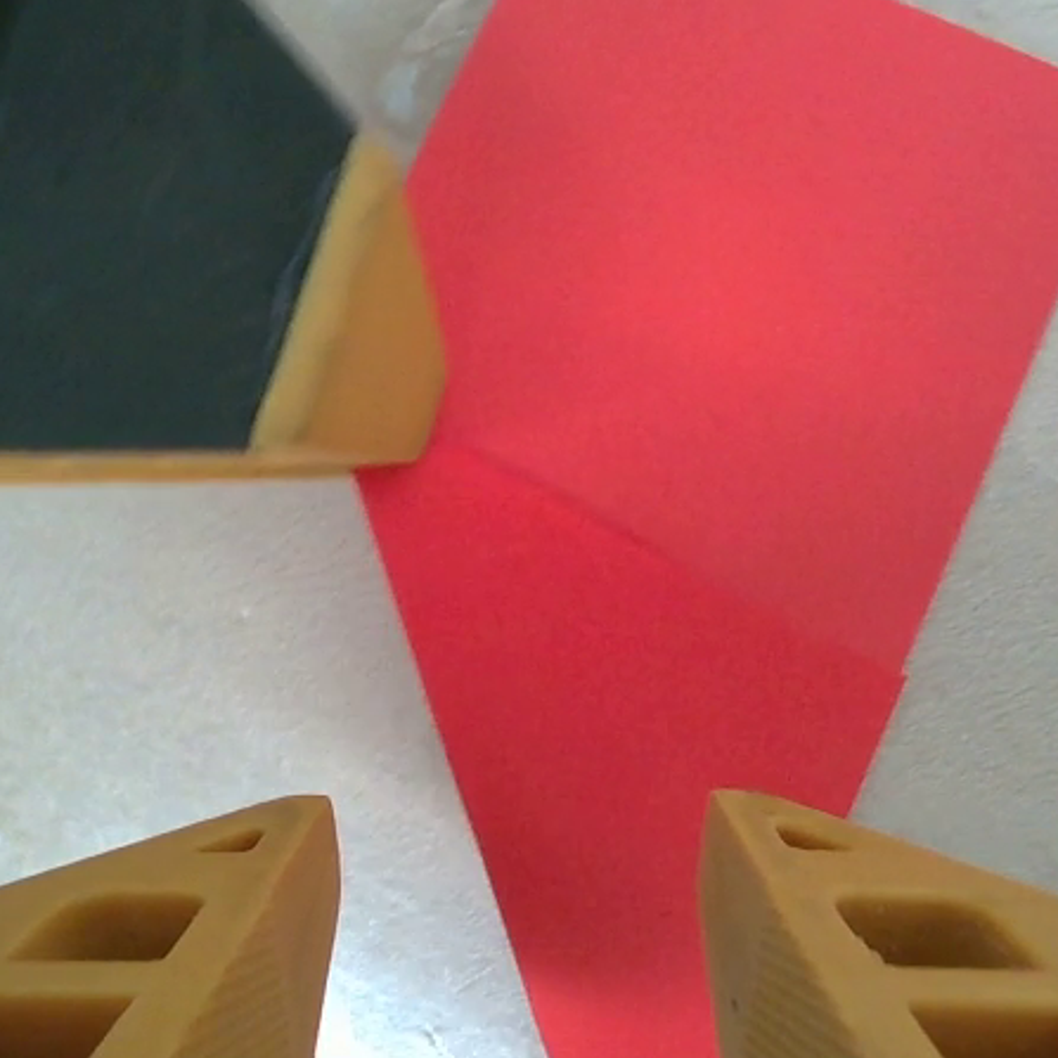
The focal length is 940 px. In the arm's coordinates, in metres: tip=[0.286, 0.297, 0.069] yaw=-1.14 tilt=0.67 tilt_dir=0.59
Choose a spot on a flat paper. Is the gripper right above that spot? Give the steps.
Flat paper: pixel (711, 413)
Where the gripper would land: (567, 782)
Offset right in the picture ~ 0.024 m
Offset up in the picture ~ 0.058 m
Picture right, in the arm's axes = (cos(yaw), sin(yaw)) = (cos(-1.14), sin(-1.14)) = (0.418, -0.909)
Picture up, in the arm's axes = (-sin(yaw), cos(yaw)) = (0.909, 0.418)
Move = offset right * picture right + offset up * picture up = 0.024 * (0.418, -0.909) + 0.058 * (0.909, 0.418) = (0.063, 0.002) m
New position = tip + move = (0.286, 0.297) + (0.063, 0.002) = (0.349, 0.299) m
Distance to move = sqrt(0.063**2 + 0.002**2) = 0.063 m
Lined up (within 0.02 m)? 0.063 >= 0.02, so no
